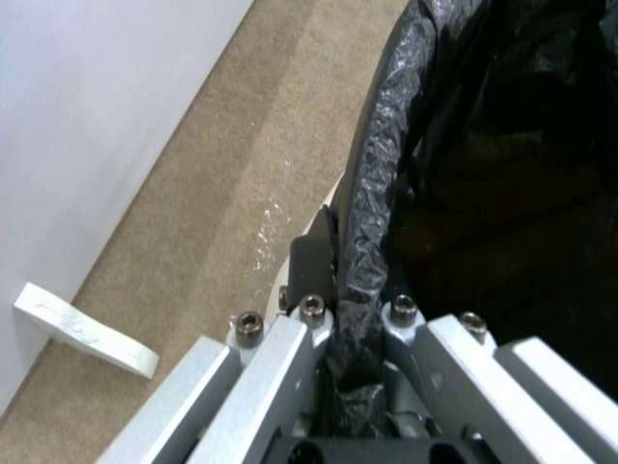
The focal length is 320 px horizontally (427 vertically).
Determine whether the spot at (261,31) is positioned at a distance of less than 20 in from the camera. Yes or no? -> no
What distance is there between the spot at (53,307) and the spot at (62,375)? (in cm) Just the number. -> 10.0
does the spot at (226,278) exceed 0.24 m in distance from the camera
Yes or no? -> yes
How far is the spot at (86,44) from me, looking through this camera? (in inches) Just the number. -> 13.9
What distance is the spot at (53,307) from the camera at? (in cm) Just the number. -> 36.4
